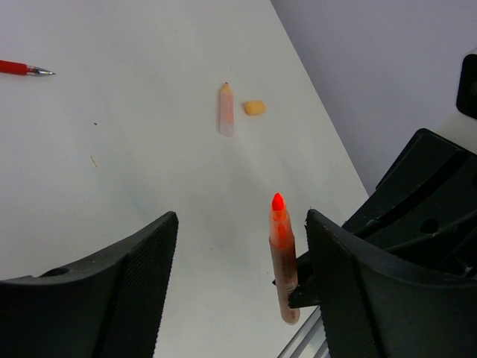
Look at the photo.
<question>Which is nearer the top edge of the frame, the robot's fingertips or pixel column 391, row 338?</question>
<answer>the robot's fingertips</answer>
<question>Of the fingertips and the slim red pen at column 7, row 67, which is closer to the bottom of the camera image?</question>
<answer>the fingertips</answer>
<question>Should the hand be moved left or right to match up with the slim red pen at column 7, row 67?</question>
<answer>left</answer>
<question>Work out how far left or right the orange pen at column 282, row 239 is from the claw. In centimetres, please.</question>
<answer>right 1.8</answer>
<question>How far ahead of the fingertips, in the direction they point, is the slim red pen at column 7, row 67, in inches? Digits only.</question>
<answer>7.0</answer>
